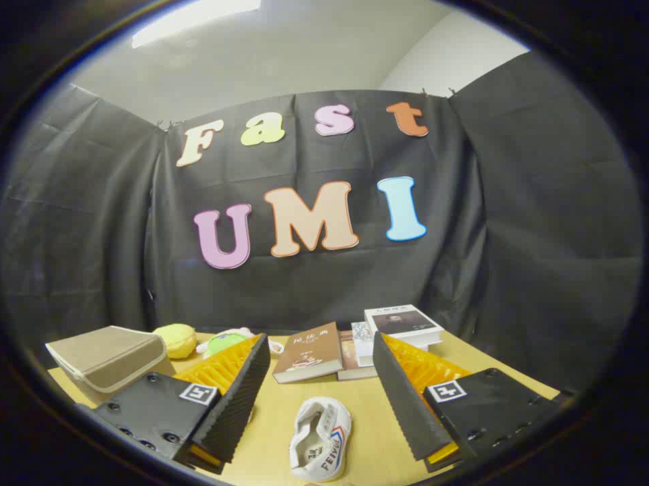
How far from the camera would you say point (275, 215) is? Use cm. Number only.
94.9

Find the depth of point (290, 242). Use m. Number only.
0.936

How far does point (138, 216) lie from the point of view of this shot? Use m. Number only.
0.895

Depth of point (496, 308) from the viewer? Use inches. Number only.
26.2

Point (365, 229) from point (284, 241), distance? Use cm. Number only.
34.9

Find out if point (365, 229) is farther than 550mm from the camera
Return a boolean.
True

